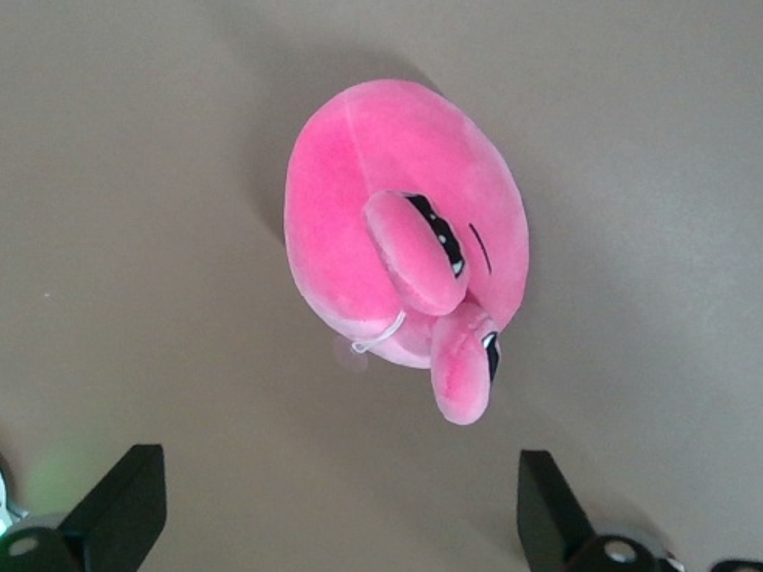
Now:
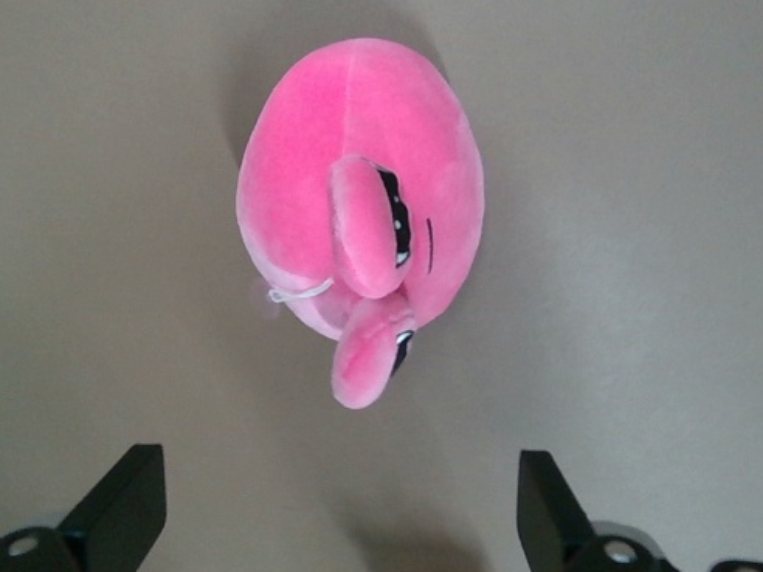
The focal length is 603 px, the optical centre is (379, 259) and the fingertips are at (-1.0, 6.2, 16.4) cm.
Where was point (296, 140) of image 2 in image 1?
[325, 199]
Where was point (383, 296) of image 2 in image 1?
[454, 308]
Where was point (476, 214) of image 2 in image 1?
[514, 203]
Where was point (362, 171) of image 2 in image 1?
[392, 203]
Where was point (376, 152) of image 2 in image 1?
[398, 182]
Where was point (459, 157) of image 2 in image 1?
[477, 157]
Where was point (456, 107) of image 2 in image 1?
[457, 114]
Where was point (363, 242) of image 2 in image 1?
[416, 265]
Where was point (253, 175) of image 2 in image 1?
[299, 247]
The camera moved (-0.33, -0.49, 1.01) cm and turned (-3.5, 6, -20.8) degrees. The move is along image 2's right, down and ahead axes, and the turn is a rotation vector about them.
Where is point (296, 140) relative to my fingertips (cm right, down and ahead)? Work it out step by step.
In image 1: (325, 199)
Lens distortion: small
With the camera's turn undone = (325, 199) rotated by (3.5, -6, 20.8) degrees = (293, 134)
Shift in y = 134 - 140 = -6 px, too small to triangulate
Estimated depth ≈ 30.4 cm
Right of the camera = (x - centre x) * depth / focal length = (296 - 379) * 30.4 / 603 = -4.2 cm
Down from the camera = (y - centre y) * depth / focal length = (140 - 259) * 30.4 / 603 = -6.0 cm
From the fingertips = (right, down, depth) - fingertips = (-4.2, -6.0, 30.4) - (-1.0, 6.2, 16.4) = (-3.2, -12.2, 14.0) cm
Would the fingertips close on that exact spot? no
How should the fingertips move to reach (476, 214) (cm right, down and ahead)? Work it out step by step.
In image 1: (514, 203)
Lens distortion: small
With the camera's turn undone = (514, 203) rotated by (3.5, -6, 20.8) degrees = (468, 208)
Shift in x = 468 - 476 = -8 px, too small to triangulate
Estimated depth ≈ 35.3 cm
Right of the camera = (x - centre x) * depth / focal length = (476 - 379) * 35.3 / 603 = 5.7 cm
Down from the camera = (y - centre y) * depth / focal length = (214 - 259) * 35.3 / 603 = -2.6 cm
From the fingertips = (right, down, depth) - fingertips = (5.7, -2.6, 35.3) - (-1.0, 6.2, 16.4) = (6.7, -8.8, 18.9) cm
Would the fingertips close on that exact spot? no
